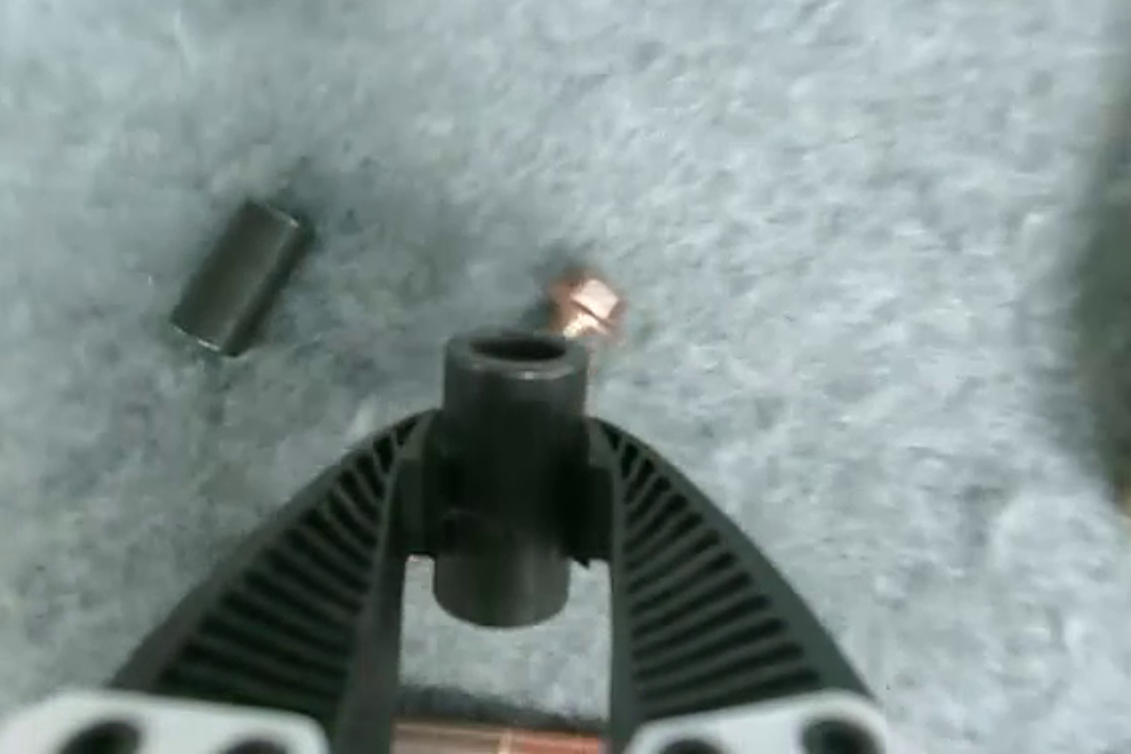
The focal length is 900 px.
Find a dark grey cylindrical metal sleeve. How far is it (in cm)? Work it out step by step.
Location: (233, 291)
Opposite edges: (200, 343), (280, 211)
Apparent span = √((280 − 200)² + (343 − 211)²) = 154 px
Real span ≈ 3.4 cm
Distance = focal length × real span ÷ apparent span = 900 × 3.4 ÷ 154 = 19.9 cm
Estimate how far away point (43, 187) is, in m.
0.23
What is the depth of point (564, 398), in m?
0.11
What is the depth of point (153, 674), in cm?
7.5
